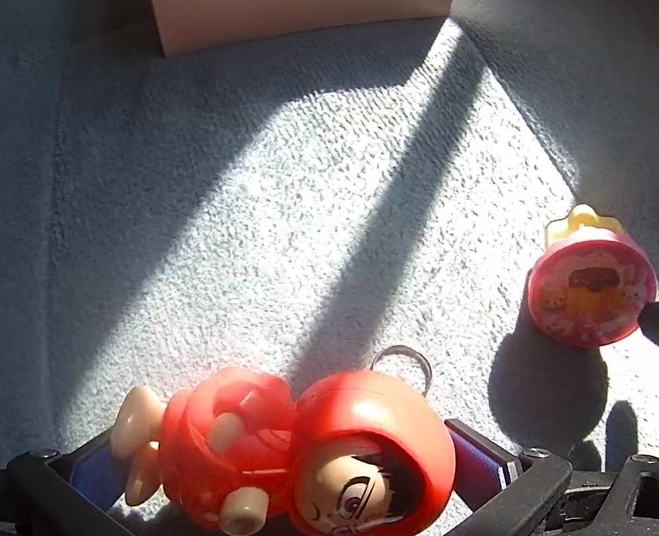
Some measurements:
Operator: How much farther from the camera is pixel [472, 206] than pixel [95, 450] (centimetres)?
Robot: Around 13.2 centimetres, I think.
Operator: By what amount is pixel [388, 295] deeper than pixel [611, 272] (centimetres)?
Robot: I'd say 3.7 centimetres.
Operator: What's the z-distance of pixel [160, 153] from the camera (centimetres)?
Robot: 23.7 centimetres, roughly.
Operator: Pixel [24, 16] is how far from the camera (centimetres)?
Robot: About 31.5 centimetres from the camera.
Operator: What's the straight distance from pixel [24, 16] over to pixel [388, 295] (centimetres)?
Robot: Somewhere around 36.6 centimetres.
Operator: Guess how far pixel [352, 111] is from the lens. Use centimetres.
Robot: Depth: 26.2 centimetres.
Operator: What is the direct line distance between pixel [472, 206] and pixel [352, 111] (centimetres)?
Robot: 8.4 centimetres or so.
